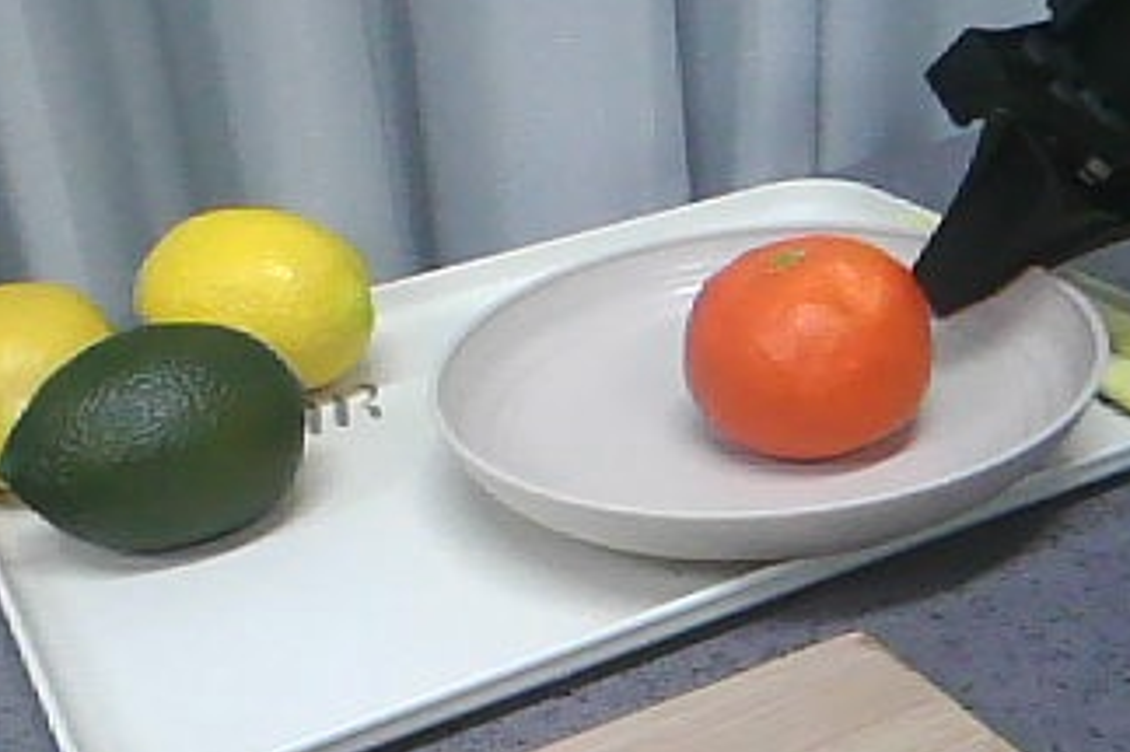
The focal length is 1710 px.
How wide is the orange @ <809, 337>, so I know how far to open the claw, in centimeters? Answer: The orange @ <809, 337>: about 7.1 centimeters.
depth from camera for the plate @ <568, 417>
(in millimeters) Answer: 568 millimeters or so.
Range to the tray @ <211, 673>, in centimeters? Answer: It's 45.1 centimeters away.
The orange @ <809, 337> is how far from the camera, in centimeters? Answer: Around 48.2 centimeters.
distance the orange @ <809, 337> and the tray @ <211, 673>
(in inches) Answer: Roughly 7.4 inches.
